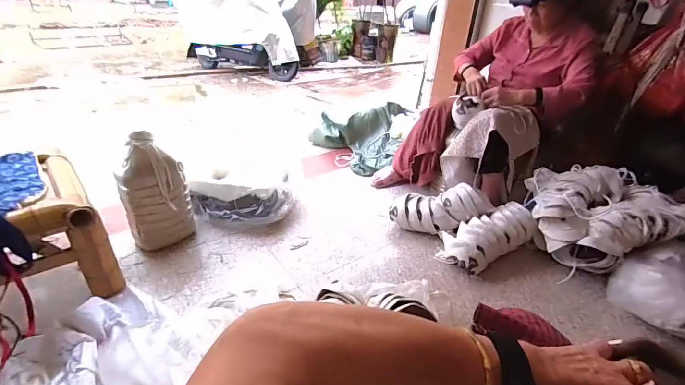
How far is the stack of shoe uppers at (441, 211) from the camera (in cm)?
132.5
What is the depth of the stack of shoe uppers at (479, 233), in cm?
125.6
